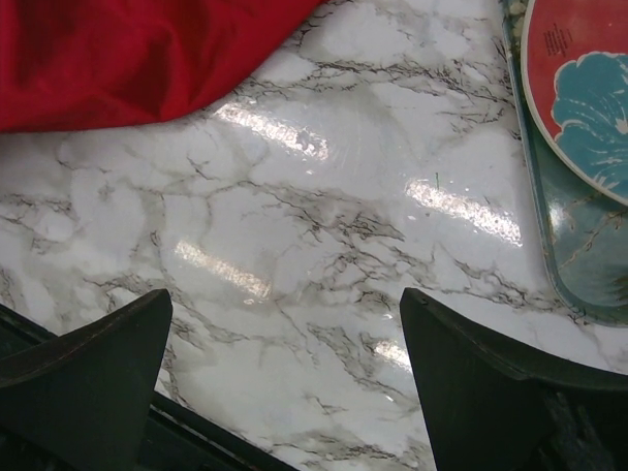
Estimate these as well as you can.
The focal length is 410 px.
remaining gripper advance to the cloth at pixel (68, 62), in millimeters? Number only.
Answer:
250
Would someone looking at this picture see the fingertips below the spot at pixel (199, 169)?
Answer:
yes
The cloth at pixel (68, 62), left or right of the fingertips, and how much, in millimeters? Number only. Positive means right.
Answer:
-184
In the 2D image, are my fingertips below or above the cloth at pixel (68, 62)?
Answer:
below
